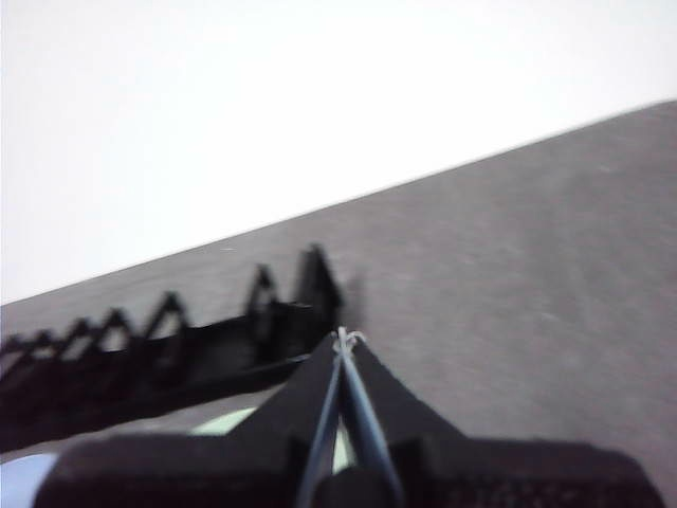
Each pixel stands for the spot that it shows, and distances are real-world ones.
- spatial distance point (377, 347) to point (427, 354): 2.0 inches
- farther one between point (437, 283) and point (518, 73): point (518, 73)
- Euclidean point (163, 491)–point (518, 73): 29.8 inches
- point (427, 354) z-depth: 16.3 inches
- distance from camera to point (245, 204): 32.3 inches
